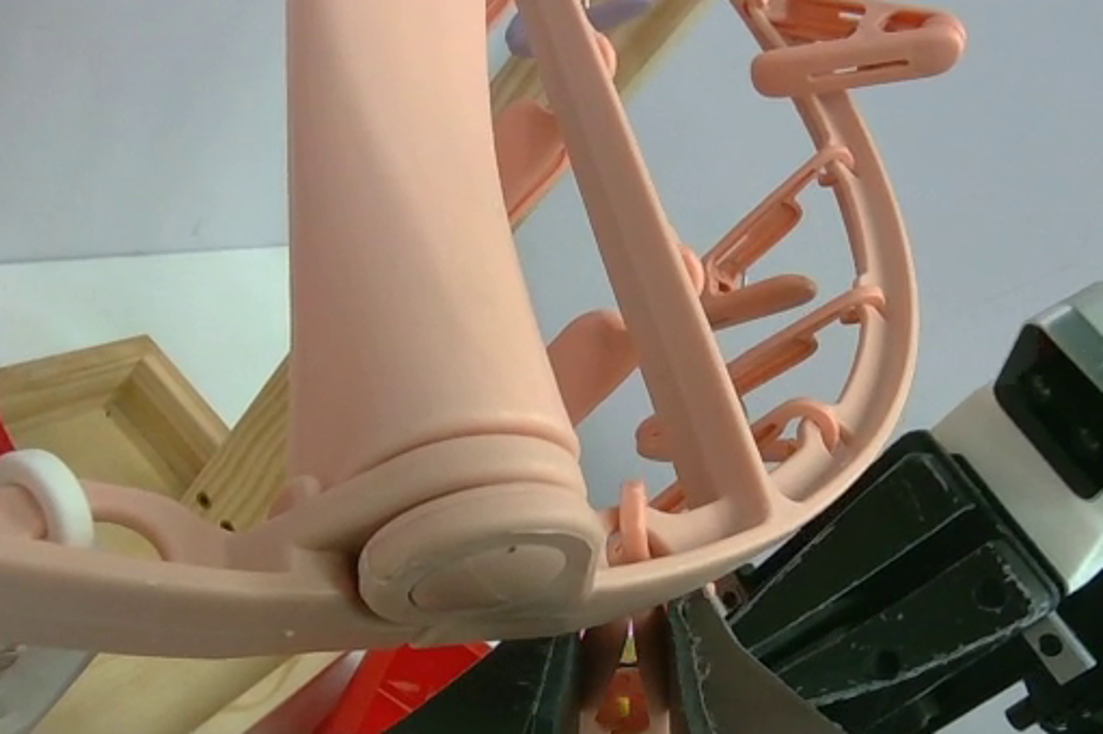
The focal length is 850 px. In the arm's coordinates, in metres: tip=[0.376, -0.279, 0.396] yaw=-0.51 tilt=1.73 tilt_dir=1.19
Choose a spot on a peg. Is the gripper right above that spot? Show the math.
Peg: pixel (618, 644)
Spot straight below the gripper: (622, 597)
Error right in the picture ≈ -0.006 m
Error up in the picture ≈ -0.020 m
Picture right, in the arm's axes = (cos(yaw), sin(yaw)) = (cos(-0.51), sin(-0.51)) = (0.873, -0.488)
Picture up, in the arm's axes = (-sin(yaw), cos(yaw)) = (0.488, 0.873)
Move = error right × picture right + error up × picture up = -0.006 × (0.873, -0.488) + (-0.020) × (0.488, 0.873) = (-0.015, -0.015) m
New position = tip + move = (0.376, -0.279) + (-0.015, -0.015) = (0.361, -0.294) m
Distance to move = √((-0.015)² + (-0.015)²) = 0.021 m
Lined up (within 0.02 m)? 0.021 ≥ 0.02, so no
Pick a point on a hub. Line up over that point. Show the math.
Hub: pixel (484, 566)
Spot straight below the gripper: (622, 597)
Error right in the picture ≈ -0.041 m
Error up in the picture ≈ -0.044 m (measured in the arm's xy plane; from this camera angle, the point appears above the landing spot)
Picture right, in the arm's axes = (cos(yaw), sin(yaw)) = (cos(-0.51), sin(-0.51)) = (0.873, -0.488)
Picture up, in the arm's axes = (-sin(yaw), cos(yaw)) = (0.488, 0.873)
Move = error right × picture right + error up × picture up = -0.041 × (0.873, -0.488) + (-0.044) × (0.488, 0.873) = (-0.057, -0.018) m
New position = tip + move = (0.376, -0.279) + (-0.057, -0.018) = (0.319, -0.297) m
Distance to move = √((-0.057)² + (-0.018)²) = 0.060 m
Lined up already (within 0.02 m)? 0.060 ≥ 0.02, so no
